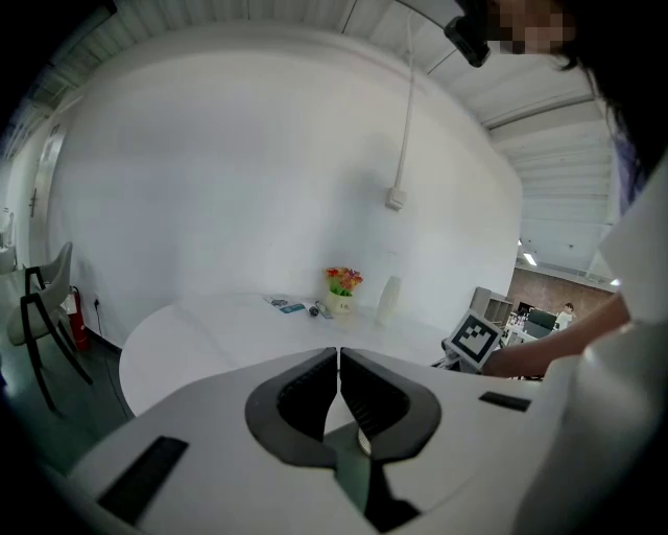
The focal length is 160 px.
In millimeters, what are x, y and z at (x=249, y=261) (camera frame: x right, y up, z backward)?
(-371, 40, -629)

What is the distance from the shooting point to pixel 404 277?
83.8 centimetres

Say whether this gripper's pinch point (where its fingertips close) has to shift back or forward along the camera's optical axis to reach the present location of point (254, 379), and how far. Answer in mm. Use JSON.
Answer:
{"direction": "back", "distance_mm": 48}

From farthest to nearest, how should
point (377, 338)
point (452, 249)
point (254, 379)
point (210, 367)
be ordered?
point (452, 249) > point (377, 338) > point (210, 367) > point (254, 379)

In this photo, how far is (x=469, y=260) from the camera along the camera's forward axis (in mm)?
971

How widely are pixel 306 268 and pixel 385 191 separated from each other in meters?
0.538

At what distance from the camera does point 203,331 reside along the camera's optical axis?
12.16 inches

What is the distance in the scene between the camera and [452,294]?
0.981 meters

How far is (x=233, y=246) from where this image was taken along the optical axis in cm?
59.8

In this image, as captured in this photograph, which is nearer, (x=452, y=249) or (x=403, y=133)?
(x=403, y=133)

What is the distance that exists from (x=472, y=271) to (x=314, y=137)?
1.372 metres

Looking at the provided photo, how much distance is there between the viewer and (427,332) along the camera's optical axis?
65.7 centimetres

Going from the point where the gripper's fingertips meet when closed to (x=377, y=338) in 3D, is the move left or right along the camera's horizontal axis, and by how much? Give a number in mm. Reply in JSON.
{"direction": "right", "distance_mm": 139}

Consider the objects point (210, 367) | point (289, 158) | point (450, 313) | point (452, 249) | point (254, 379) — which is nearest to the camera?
point (254, 379)

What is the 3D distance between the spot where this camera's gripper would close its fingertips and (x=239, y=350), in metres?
0.326

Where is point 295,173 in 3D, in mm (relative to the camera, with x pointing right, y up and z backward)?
(-172, 416, -602)

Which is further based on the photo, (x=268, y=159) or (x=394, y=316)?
(x=394, y=316)

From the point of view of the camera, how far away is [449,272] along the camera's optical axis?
3.048 feet

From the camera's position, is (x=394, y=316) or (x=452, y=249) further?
(x=452, y=249)

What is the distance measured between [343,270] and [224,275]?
529mm

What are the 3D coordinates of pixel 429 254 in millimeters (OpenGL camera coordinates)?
(554, 98, -853)

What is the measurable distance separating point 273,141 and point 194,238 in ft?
1.795

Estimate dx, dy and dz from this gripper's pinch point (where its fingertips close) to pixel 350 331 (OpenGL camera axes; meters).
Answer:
(0.041, -0.160, -0.420)

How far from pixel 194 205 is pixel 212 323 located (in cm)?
53.5

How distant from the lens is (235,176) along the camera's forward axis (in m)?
0.541

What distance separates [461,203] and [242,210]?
1293mm

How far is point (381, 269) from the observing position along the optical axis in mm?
792
